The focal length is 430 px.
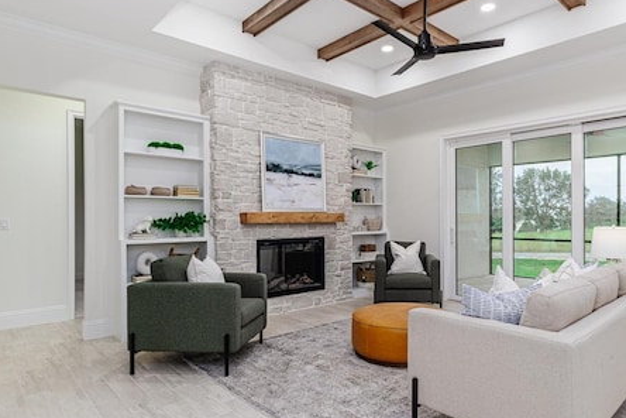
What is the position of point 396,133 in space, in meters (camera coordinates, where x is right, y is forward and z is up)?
(1.33, 6.59, 1.17)

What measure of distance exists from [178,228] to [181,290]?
1.40m

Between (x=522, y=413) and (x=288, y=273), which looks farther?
(x=288, y=273)

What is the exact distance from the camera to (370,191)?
6.55 meters

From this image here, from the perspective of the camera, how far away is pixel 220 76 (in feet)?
16.3

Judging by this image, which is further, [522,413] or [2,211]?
[2,211]

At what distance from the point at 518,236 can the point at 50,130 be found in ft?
18.6

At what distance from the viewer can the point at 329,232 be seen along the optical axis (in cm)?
583

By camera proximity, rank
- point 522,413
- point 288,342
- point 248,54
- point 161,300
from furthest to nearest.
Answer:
point 248,54 > point 288,342 > point 161,300 > point 522,413

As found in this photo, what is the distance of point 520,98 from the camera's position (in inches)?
196

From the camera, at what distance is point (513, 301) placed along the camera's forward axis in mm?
2057

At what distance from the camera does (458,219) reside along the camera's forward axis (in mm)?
5887

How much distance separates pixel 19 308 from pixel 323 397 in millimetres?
3937

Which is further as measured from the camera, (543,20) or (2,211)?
(2,211)

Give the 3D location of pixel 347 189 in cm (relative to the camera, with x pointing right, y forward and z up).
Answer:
(51, 605, 27)

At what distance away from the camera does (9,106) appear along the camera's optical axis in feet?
16.6

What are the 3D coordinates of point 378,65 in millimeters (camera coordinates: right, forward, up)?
(937, 5959, 2001)

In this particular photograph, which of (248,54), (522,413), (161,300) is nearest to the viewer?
(522,413)

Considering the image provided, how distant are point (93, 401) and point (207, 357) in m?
0.94

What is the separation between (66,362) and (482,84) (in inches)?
211

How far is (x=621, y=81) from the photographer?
412 centimetres

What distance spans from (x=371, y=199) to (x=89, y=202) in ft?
12.3

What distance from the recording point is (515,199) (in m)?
5.16
